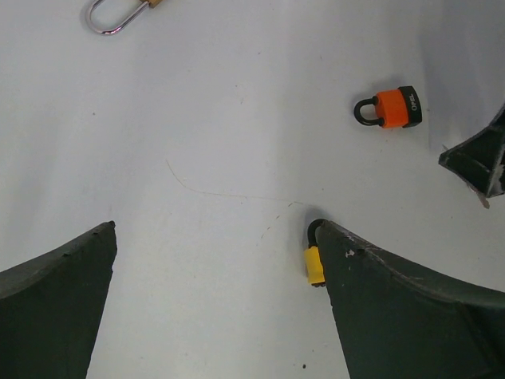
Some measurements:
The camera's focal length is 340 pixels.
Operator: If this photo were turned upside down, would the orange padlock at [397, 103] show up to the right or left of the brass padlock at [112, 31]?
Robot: left
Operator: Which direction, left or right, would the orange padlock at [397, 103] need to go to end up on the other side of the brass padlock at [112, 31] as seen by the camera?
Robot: left
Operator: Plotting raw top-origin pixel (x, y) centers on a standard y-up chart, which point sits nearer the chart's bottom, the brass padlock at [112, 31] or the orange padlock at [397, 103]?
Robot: the brass padlock
